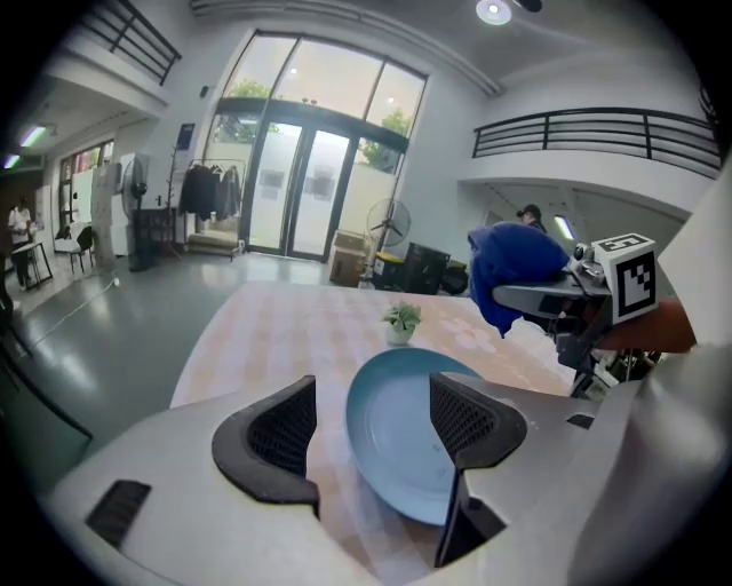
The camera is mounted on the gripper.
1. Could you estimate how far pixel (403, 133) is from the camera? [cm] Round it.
264
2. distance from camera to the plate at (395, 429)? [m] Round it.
0.18
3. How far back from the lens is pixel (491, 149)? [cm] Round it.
242
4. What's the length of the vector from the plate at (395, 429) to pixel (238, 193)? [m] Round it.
3.35
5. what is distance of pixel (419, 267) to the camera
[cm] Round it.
284
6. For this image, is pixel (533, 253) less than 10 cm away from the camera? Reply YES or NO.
NO
